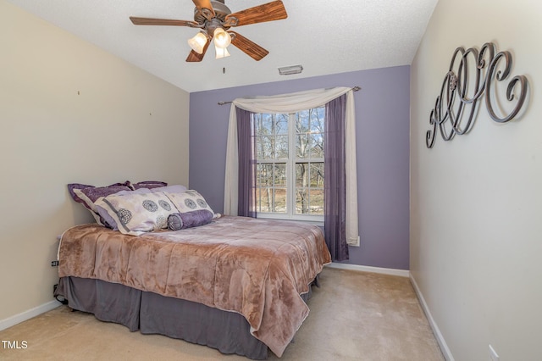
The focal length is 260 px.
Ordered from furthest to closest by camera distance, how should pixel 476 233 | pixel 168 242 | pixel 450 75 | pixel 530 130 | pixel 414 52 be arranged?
pixel 414 52
pixel 168 242
pixel 450 75
pixel 476 233
pixel 530 130

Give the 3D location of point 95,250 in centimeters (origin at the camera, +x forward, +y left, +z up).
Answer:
(223, 149, -59)

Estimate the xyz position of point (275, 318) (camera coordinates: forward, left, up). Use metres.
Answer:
(1.61, -0.03, -0.85)

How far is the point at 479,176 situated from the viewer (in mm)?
1306

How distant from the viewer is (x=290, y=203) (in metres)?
3.82

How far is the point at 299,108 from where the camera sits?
358 centimetres

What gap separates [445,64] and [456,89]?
42cm

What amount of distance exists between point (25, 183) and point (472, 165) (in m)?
3.27

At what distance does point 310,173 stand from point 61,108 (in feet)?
9.53

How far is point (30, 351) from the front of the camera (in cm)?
180

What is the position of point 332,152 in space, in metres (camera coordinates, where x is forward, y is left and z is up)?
(3.46, -0.81, 0.36)

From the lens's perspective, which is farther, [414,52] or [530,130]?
[414,52]

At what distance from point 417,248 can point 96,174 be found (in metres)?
3.51

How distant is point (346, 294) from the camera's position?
270 cm

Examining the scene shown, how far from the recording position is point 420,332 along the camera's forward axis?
202 centimetres

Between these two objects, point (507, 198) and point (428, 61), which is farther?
point (428, 61)

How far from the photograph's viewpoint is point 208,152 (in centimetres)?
426

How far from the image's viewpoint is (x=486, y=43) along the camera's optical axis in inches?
47.8

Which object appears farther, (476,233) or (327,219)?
(327,219)

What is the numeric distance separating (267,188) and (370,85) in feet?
6.54

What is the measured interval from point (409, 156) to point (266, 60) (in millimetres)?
2094

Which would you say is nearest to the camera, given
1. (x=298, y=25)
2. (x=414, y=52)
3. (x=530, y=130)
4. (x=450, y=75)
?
(x=530, y=130)

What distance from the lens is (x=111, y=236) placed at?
87.0 inches
